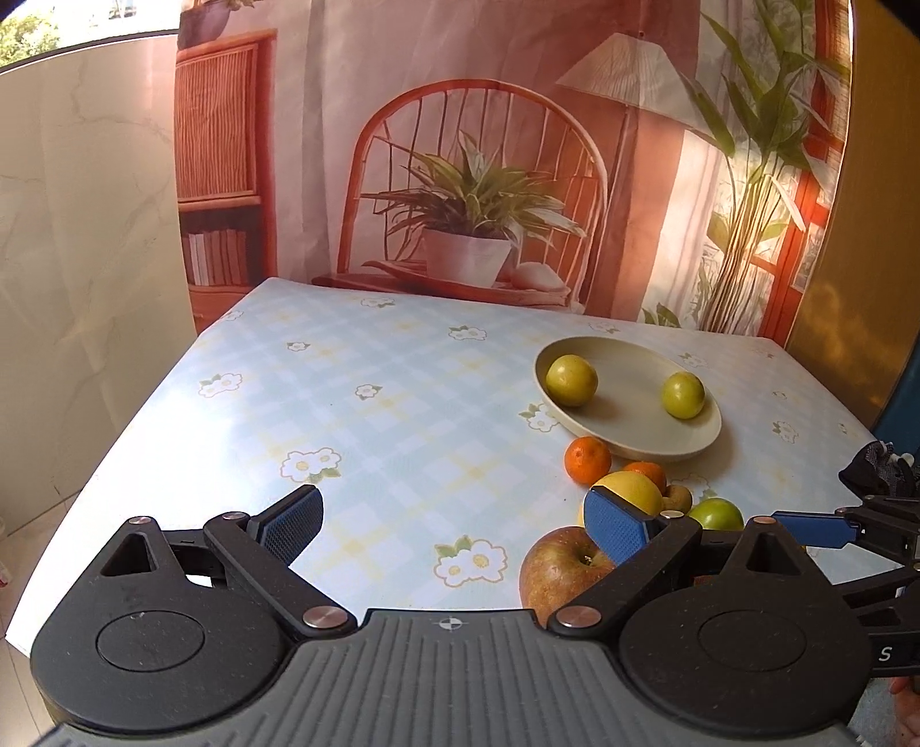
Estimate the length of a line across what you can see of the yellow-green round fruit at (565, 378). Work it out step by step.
True size ≈ 4.7 cm
Edge pixels: (548, 370), (594, 393)
Size in the image = √((594 − 548)² + (393 − 370)²) = 51 px
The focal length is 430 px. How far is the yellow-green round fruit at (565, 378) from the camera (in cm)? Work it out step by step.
Depth = focal length × true size ÷ size in the image = 430 × 4.7 ÷ 51 = 39.6 cm
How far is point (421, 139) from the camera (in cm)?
56.0
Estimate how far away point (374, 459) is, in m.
0.317
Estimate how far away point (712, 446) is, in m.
0.364
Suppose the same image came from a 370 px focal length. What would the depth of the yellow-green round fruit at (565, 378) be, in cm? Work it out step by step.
Depth = focal length × true size ÷ size in the image = 370 × 4.7 ÷ 51 = 34.1 cm
